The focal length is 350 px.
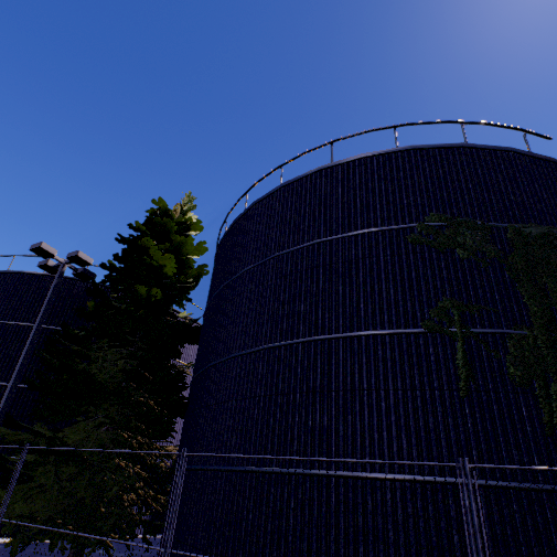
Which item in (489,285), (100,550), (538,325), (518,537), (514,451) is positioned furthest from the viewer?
(100,550)

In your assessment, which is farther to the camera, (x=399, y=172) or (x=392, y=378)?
(x=399, y=172)

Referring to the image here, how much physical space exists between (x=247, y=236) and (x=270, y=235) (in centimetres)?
142

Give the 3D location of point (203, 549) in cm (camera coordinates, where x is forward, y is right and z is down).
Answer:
(810, -181, 656)

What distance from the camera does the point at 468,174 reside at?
10.3 meters

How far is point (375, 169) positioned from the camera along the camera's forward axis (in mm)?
11143

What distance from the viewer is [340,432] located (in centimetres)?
749

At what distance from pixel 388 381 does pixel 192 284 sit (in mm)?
11451

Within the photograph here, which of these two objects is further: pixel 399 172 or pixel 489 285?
pixel 399 172

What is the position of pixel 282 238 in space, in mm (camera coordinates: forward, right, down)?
(11527, 151, -1250)

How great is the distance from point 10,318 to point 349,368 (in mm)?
18657

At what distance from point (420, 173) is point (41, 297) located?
63.8 ft

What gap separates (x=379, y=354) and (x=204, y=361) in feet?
21.9

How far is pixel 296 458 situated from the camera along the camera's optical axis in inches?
229

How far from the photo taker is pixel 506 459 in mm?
6451

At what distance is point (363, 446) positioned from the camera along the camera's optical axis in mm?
7162

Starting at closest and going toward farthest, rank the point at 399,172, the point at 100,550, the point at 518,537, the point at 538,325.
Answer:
the point at 518,537 → the point at 538,325 → the point at 399,172 → the point at 100,550

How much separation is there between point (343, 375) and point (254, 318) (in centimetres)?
358

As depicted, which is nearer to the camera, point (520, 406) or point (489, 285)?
point (520, 406)

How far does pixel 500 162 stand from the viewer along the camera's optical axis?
10.7 m

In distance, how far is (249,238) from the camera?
12926 mm

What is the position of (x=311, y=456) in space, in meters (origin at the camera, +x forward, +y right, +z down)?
(7.49, 0.73, 3.92)

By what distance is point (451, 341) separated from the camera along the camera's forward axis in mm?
7801
